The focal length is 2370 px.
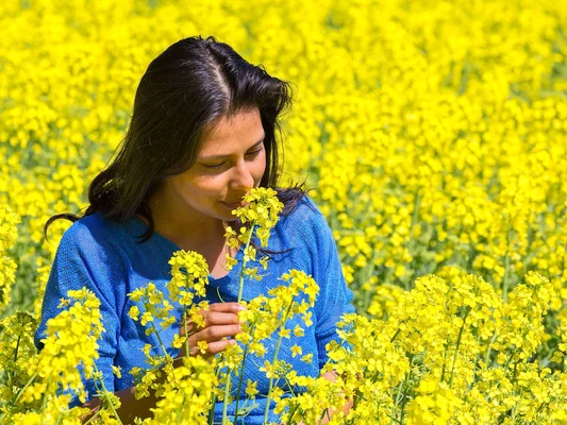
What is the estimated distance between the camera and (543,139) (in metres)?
12.4

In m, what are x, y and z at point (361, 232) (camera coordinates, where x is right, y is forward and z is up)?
(0.31, 9.51, -0.08)

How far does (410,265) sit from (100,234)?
3849 millimetres

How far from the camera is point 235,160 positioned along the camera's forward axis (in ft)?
19.2

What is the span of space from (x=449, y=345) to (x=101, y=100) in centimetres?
815

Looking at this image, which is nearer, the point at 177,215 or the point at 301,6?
the point at 177,215

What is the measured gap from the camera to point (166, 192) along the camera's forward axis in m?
6.35

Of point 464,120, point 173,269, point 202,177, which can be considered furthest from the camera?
point 464,120

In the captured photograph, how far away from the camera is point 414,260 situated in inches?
386

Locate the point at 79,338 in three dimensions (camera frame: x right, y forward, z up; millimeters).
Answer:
(-364, 4215, -225)

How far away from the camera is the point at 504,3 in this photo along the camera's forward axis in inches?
834

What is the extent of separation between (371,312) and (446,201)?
6.88ft

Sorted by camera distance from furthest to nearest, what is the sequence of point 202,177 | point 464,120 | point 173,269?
point 464,120, point 202,177, point 173,269

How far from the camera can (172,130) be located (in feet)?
19.4

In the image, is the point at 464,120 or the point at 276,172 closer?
the point at 276,172

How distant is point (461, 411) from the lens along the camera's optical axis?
16.0 feet

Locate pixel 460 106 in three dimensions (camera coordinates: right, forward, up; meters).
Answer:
(0.96, 12.84, 0.57)

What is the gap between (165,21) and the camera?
16.5m

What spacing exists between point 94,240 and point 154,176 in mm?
237

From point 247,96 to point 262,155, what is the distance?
16 centimetres

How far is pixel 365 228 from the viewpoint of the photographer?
990 centimetres

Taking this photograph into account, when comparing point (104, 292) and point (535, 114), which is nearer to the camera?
point (104, 292)

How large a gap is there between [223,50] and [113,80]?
771cm
